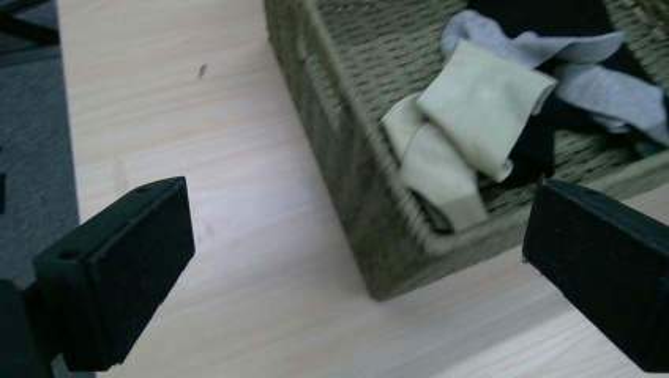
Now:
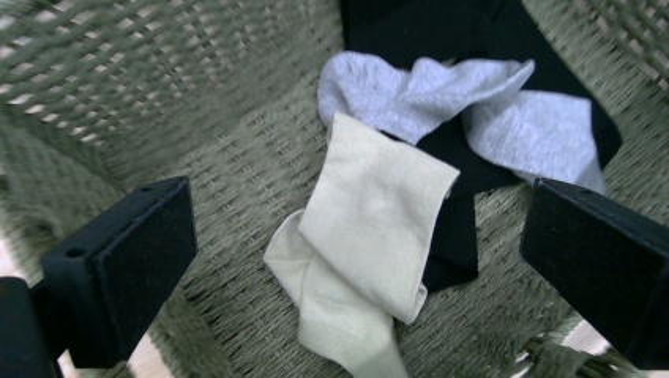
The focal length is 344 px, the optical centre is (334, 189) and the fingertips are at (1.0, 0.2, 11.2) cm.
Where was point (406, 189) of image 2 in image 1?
[512, 84]
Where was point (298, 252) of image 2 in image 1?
[410, 122]
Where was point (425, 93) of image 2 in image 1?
[531, 41]
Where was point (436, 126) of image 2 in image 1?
[537, 65]
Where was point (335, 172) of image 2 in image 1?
[454, 71]
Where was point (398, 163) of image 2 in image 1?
[506, 70]
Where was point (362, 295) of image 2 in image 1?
[461, 151]
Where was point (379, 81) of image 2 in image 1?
[495, 31]
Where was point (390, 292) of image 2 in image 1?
[488, 145]
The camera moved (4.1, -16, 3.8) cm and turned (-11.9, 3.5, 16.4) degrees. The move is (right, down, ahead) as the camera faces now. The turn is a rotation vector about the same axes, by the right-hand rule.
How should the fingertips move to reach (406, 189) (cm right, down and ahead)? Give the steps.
Match in image 1: (512, 84)
Lens distortion: small
Without the rotation = (512, 84) rotated by (11.9, -3.5, -16.4) degrees = (454, -44)
Disparity in y = -44 - 189 = -233 px
Pixels from centre = -44 - 189 = -233 px
Depth = (focal length * move down - pixels from centre * move ahead) / disparity = (344 * (-16) - (-233) * 3.8) / (-233) = (-5504 - (-885.4)) / (-233) = -4618.6 / (-233) = 19.8 cm
Right of the camera = (x - centre x) * depth / focal length = (406 - 334) * 19.8 / 344 = 4.1 cm
Down from the camera = (y - centre y) * depth / focal length = (189 - 189) * 19.8 / 344 = 0.0 cm
From the fingertips = (right, down, depth) - fingertips = (4.1, 0.0, 19.8) - (1.0, 0.2, 11.2) = (3.1, -0.2, 8.6) cm
Between the fingers? no
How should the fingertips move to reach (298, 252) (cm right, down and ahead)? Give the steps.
Match in image 1: (410, 122)
Lens distortion: small
Without the rotation = (410, 122) rotated by (11.9, -3.5, -16.4) degrees = (359, 28)
Disparity in y = 28 - 252 = -224 px
Pixels from centre = 28 - 189 = -161 px
Depth = (focal length * move down - pixels from centre * move ahead) / disparity = (344 * (-16) - (-161) * 3.8) / (-224) = (-5504 - (-611.8)) / (-224) = -4892.2 / (-224) = 21.8 cm
Right of the camera = (x - centre x) * depth / focal length = (298 - 334) * 21.8 / 344 = -2.3 cm
Down from the camera = (y - centre y) * depth / focal length = (252 - 189) * 21.8 / 344 = 4.0 cm
From the fingertips = (right, down, depth) - fingertips = (-2.3, 4.0, 21.8) - (1.0, 0.2, 11.2) = (-3.3, 3.8, 10.6) cm
Between the fingers? no
